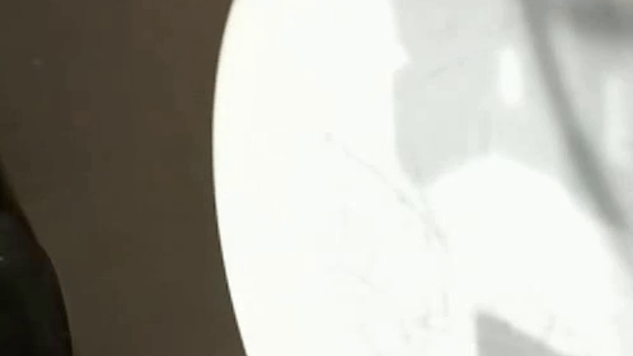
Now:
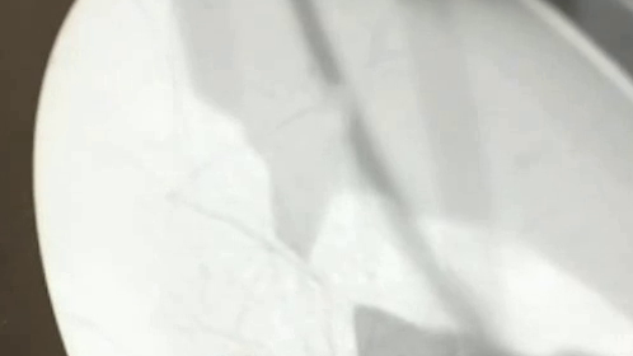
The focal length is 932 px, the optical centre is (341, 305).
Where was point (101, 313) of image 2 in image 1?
[255, 225]
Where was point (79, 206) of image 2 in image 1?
[249, 124]
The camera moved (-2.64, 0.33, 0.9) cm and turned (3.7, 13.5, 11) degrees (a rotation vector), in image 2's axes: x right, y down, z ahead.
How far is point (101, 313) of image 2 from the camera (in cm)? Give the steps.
Match in image 1: (255, 225)
Lens distortion: small
With the camera's turn undone = (255, 225) rotated by (-3.7, -13.5, -11) degrees = (17, 323)
Disparity in x = 17 - 101 = -84 px
Pixels from centre = 17 - 341 = -324 px
Depth = (focal length · move right - pixels from centre · move ahead) / disparity = (932 · (-2.64) - (-324) · 0.9) / (-84) = (-2460.48 - (-291.6)) / (-84) = -2168.88 / (-84) = 25.8 cm
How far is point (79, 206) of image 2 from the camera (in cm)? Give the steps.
Match in image 1: (249, 124)
Lens distortion: small
With the camera's turn undone = (249, 124) rotated by (-3.7, -13.5, -11) degrees = (-8, 221)
Disparity in x = -8 - 79 = -87 px
Pixels from centre = -8 - 341 = -349 px
Depth = (focal length · move right - pixels from centre · move ahead) / disparity = (932 · (-2.64) - (-349) · 0.9) / (-87) = (-2460.48 - (-314.1)) / (-87) = -2146.38 / (-87) = 24.7 cm
